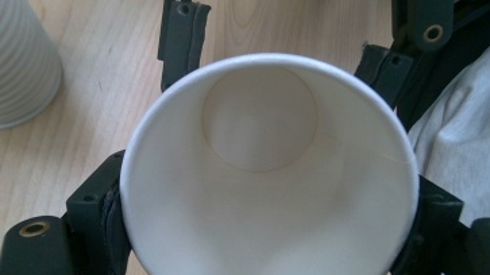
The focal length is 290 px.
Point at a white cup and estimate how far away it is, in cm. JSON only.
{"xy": [290, 236], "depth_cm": 9.7}
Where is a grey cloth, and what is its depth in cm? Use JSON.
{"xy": [455, 136], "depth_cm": 19.7}
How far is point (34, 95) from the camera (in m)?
0.159
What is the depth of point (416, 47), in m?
0.083
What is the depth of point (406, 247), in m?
0.069
